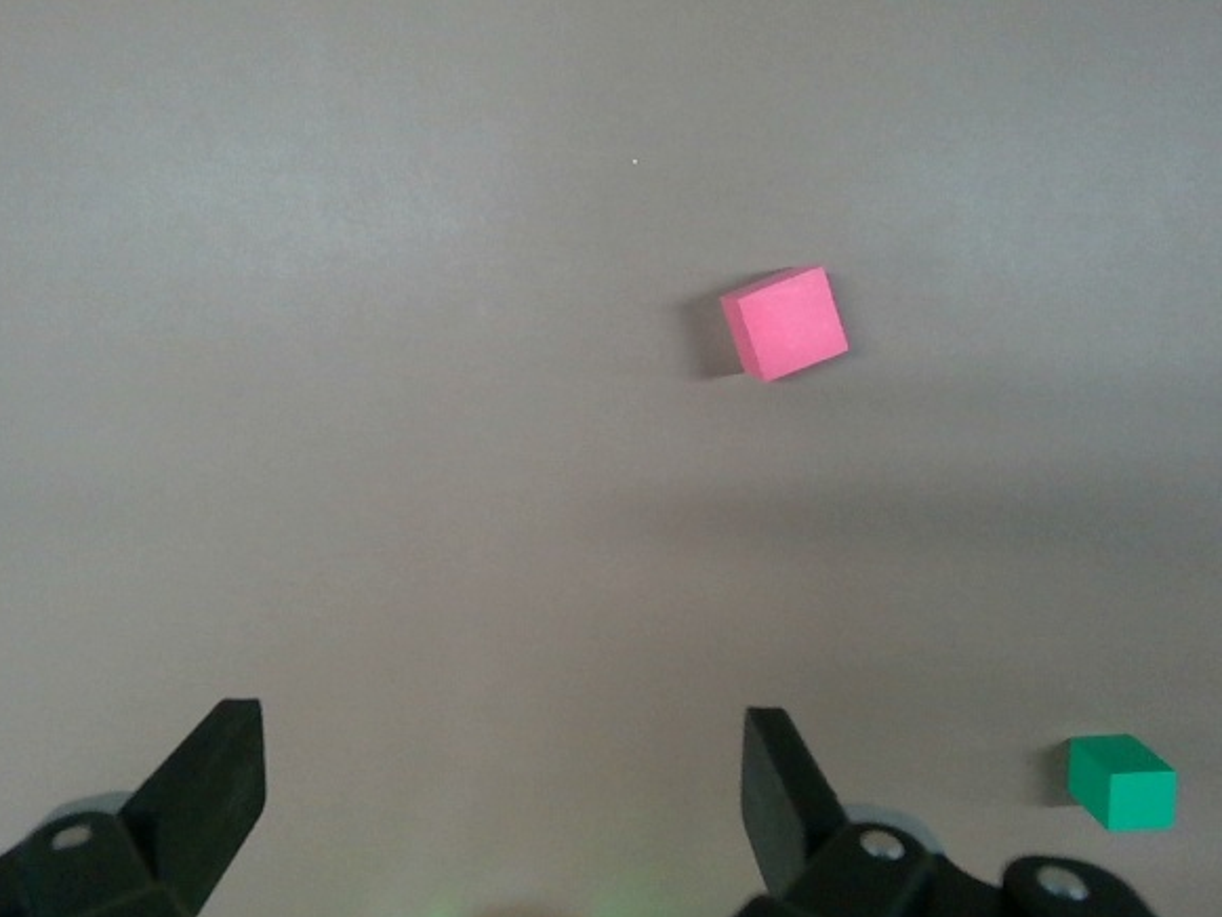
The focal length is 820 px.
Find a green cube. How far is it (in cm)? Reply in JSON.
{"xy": [1122, 781], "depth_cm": 61.1}
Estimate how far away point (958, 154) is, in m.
0.568
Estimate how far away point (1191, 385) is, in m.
0.598
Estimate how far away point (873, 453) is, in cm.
61.1
